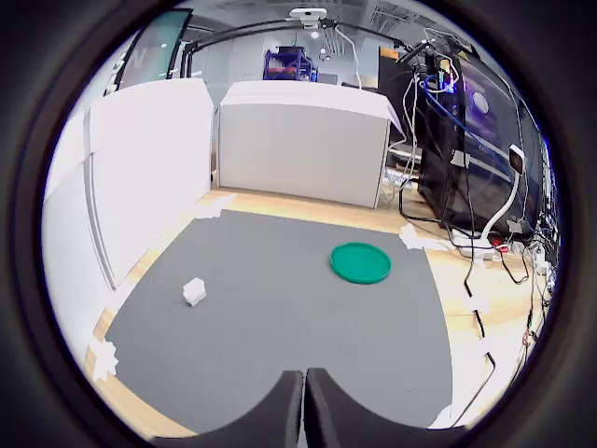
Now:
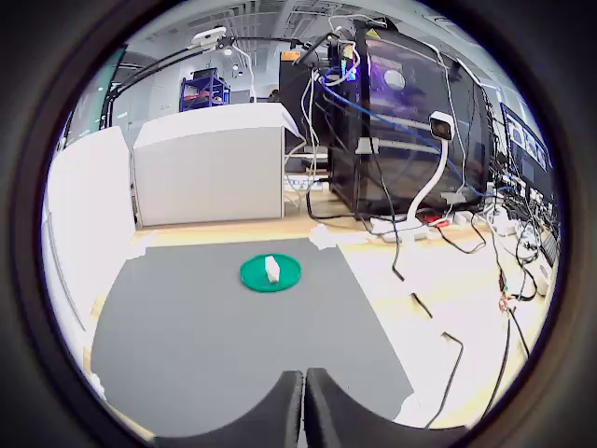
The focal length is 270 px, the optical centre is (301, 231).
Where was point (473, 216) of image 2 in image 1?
[524, 248]
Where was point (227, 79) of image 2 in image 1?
[314, 60]
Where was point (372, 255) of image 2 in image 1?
[451, 265]
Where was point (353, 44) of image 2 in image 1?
[449, 60]
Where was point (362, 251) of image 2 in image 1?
[443, 260]
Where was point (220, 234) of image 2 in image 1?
[310, 212]
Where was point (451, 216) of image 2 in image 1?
[510, 243]
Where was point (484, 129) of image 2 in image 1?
[539, 169]
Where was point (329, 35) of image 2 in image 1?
[427, 45]
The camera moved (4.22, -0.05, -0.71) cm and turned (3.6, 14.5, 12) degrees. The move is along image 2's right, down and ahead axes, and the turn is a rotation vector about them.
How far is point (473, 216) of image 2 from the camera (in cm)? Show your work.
Match in image 1: (524, 248)
Lens distortion: too large to triangulate
Estimated depth ≈ 54.2 cm
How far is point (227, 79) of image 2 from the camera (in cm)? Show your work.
Match in image 1: (314, 60)
Lens distortion: too large to triangulate
Estimated depth ≈ 477.3 cm
